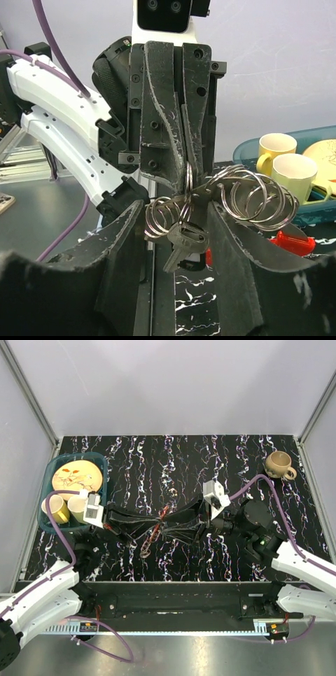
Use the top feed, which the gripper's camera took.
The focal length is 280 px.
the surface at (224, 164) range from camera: 0.744 m
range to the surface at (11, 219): 0.678 m
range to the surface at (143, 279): 0.491 m
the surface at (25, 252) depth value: 0.587 m
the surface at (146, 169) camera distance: 0.209 m
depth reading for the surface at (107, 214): 0.467 m
